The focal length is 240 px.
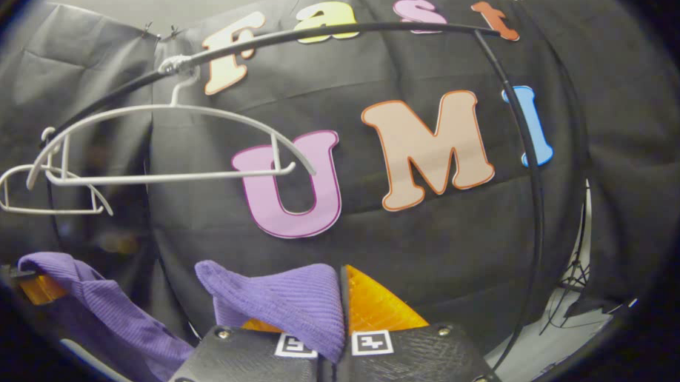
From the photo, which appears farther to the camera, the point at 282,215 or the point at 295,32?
the point at 282,215

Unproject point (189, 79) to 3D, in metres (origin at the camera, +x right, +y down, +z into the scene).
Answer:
(-0.192, -0.156, 0.223)

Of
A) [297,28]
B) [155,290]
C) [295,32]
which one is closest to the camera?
[295,32]

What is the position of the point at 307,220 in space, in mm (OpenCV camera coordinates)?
(-78, 85, 573)

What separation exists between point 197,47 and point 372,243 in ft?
3.278

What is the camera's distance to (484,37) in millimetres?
249

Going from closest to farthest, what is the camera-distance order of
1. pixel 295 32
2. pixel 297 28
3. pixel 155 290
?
pixel 295 32
pixel 155 290
pixel 297 28

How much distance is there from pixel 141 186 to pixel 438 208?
2.807 feet

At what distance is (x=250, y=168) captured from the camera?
59.1cm

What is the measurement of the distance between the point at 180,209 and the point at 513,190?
0.967 meters

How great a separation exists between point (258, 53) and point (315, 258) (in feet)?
2.385

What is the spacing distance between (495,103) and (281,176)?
2.192 feet

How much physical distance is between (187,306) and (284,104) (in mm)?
787

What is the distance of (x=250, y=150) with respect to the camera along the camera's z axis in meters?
0.595

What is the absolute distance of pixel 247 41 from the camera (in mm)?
227

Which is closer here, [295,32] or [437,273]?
[295,32]

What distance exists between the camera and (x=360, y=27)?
237mm

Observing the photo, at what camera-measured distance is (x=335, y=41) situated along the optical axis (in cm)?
59.4

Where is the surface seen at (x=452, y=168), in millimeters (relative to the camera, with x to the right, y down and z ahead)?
(292, -61, 558)

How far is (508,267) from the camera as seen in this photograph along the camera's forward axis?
1.765 feet

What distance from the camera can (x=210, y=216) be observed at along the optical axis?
1.896 ft

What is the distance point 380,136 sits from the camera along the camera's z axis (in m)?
0.557

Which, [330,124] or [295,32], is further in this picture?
[330,124]
